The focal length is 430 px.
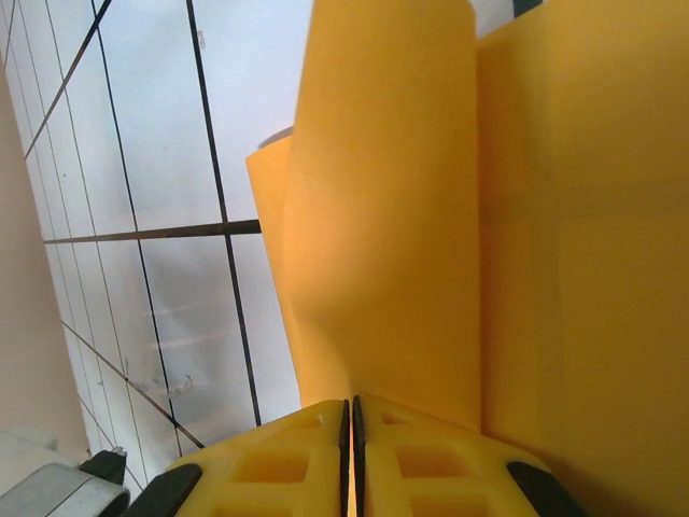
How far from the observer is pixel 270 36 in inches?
3.89

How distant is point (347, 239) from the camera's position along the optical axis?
0.081 m

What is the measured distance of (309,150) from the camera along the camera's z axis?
8.3 cm

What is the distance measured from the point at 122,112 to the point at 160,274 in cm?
7.6

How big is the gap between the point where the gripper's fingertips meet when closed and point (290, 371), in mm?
34

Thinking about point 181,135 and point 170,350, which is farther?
point 170,350

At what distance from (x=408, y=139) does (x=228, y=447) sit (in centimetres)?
5.7

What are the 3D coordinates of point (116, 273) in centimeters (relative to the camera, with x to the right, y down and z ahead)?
(-14.0, 0.6, 26.1)

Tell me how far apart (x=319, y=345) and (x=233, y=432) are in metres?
0.091

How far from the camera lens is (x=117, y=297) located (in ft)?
0.889

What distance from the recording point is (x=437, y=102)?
0.206ft

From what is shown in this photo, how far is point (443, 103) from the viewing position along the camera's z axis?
0.062m

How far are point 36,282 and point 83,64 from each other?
42.3 cm

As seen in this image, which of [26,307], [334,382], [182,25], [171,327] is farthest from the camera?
[26,307]

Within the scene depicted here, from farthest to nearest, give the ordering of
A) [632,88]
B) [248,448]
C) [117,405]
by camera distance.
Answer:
[117,405], [248,448], [632,88]

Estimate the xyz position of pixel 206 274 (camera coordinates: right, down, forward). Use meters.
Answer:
(-0.050, 0.004, 0.154)

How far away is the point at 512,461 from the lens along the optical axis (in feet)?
0.207

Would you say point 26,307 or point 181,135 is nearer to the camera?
point 181,135

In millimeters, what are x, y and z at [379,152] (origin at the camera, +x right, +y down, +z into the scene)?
(6, -19, 72)

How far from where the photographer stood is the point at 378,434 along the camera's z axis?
7.2 centimetres

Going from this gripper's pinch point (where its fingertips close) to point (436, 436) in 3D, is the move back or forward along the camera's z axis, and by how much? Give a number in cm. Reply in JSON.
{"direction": "back", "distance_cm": 2.2}

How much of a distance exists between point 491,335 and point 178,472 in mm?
52

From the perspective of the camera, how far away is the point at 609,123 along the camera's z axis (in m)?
0.051

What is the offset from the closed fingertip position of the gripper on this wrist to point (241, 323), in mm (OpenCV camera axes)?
(-36, -15, 47)

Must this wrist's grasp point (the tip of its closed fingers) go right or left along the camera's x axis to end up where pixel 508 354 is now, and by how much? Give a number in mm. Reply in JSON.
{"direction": "right", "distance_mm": 24}

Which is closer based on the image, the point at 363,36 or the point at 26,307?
the point at 363,36

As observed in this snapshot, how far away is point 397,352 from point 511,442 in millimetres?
24
